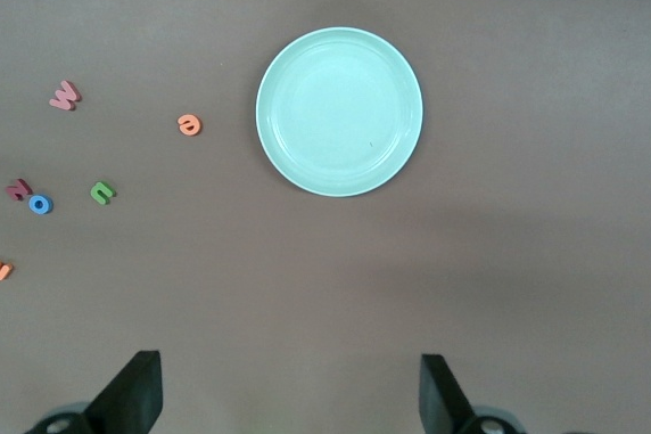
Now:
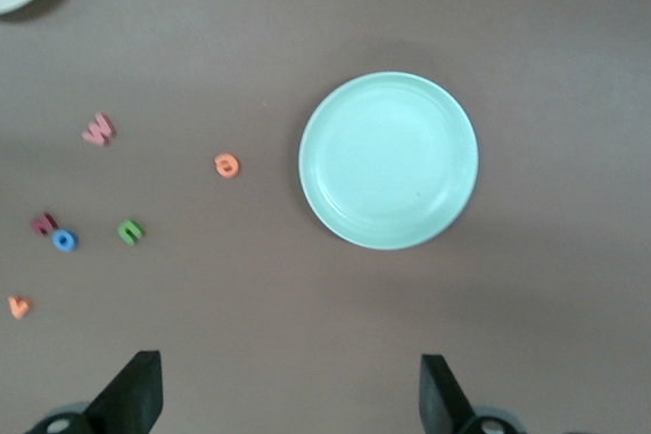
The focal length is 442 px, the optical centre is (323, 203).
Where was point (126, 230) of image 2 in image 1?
[99, 192]
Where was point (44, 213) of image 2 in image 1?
[19, 179]
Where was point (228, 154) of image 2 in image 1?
[190, 114]
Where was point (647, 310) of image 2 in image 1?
[589, 244]
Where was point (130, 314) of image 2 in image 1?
[108, 272]
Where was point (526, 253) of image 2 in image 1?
[475, 195]
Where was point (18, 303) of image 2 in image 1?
[1, 268]
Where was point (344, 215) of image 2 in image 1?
[302, 167]
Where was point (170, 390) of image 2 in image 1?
[150, 342]
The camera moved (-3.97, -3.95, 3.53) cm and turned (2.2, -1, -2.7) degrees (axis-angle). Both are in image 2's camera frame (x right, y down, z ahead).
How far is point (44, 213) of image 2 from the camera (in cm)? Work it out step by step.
Match in image 1: (19, 179)
Lens distortion: small
Corrected for the turn = (19, 179) rotated by (-2.2, 1, 2.7) degrees = (32, 182)
Disparity in y = 182 - 213 = -31 px
Pixels from centre = 182 - 203 = -21 px
Depth = (focal length * move down - pixels from centre * move ahead) / disparity = (442 * (-3.95) - (-21) * 3.53) / (-31) = (-1745.9 - (-74.13)) / (-31) = -1671.77 / (-31) = 53.9 cm
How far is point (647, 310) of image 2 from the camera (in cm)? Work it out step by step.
Match in image 1: (589, 244)
Lens distortion: small
Corrected for the turn = (589, 244) rotated by (-2.2, 1, 2.7) degrees = (598, 275)
Disparity in x = 598 - 647 = -49 px
Pixels from centre = 598 - 323 = 275 px
Depth = (focal length * move right - pixels from centre * move ahead) / disparity = (442 * (-3.97) - 275 * 3.53) / (-49) = (-1754.74 - 970.75) / (-49) = -2725.49 / (-49) = 55.6 cm
